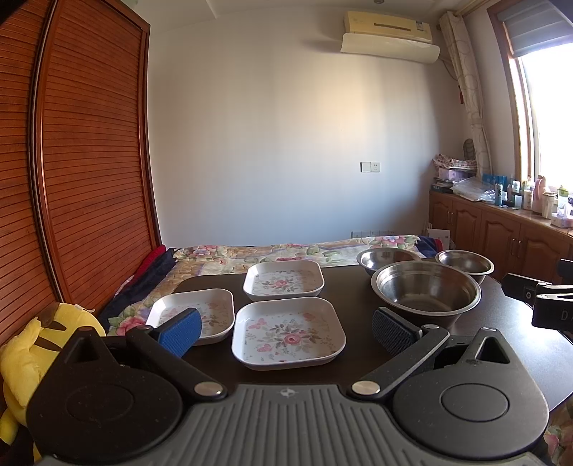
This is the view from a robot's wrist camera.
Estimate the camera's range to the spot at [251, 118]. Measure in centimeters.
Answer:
Around 196.9 cm
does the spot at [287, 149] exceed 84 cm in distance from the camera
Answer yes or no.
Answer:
Yes
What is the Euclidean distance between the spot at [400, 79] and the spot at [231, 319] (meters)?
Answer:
Around 2.381 m
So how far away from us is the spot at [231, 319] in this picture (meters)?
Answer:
Around 0.402 m
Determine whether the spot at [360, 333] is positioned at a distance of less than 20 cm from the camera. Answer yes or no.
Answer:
No
